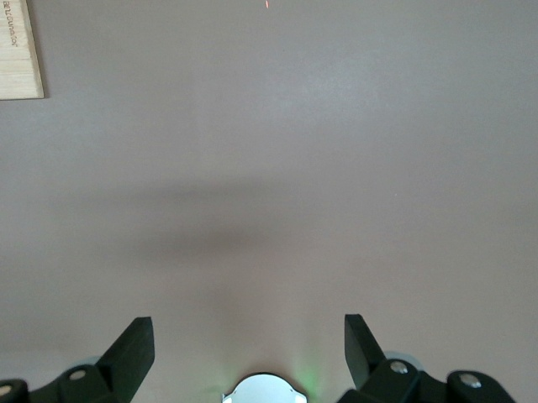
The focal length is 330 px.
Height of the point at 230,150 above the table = 0.00 m
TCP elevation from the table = 0.47 m
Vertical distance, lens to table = 0.61 m
